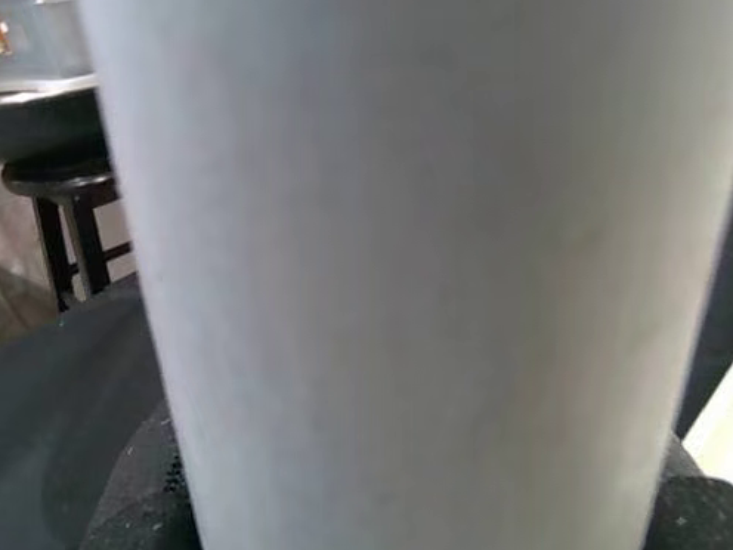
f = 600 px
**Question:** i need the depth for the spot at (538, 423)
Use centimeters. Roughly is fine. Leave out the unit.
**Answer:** 5

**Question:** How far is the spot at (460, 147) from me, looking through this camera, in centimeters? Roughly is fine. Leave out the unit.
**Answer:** 4

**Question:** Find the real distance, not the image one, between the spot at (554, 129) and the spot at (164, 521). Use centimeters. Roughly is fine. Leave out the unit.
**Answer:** 5

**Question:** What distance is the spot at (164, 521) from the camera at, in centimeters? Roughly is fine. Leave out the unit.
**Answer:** 6

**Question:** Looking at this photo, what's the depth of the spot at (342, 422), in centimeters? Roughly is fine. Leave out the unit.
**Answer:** 5

